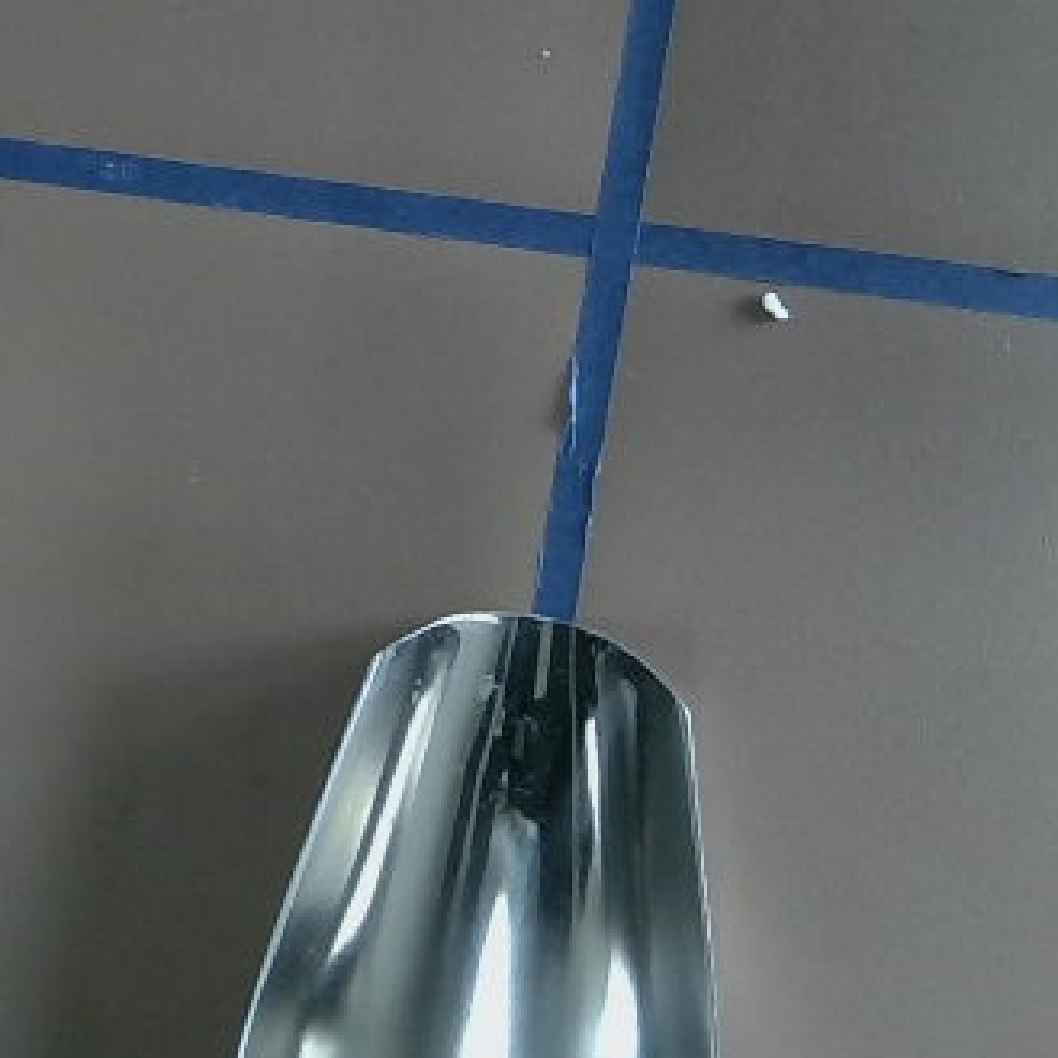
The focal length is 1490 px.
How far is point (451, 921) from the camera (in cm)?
31.8
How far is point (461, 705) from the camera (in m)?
0.329
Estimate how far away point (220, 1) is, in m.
0.361
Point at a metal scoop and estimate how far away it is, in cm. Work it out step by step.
Pixel: (477, 1046)
Edge pixels: (278, 922), (705, 922)
Size in pixels = 705 - 278 = 427 px
True size ≈ 9.0 cm
Depth = focal length * true size / size in pixels = 1490 * 9.0 / 427 = 31.4 cm
